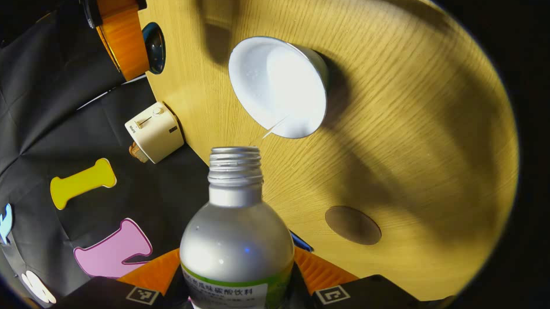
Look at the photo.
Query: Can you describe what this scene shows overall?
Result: A gripper with orange parts is at the bottom of the view, with an open silver bottle in front of it. Beyond it are a wooden surface with a white bowl and a flat brown disc, and a black cloth-like area with colourful shapes. A small cream-coloured object that looks like a toaster sits near the edge of the wooden surface.
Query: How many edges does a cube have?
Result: Twelve edges
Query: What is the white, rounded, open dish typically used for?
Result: Holding food
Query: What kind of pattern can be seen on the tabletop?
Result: The tabletop has a streaky wood grain pattern.
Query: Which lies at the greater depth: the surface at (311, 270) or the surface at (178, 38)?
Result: the surface at (178, 38)
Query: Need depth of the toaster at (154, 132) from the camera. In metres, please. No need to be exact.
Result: 0.53 m
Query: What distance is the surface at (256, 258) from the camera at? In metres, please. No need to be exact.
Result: 0.07 m
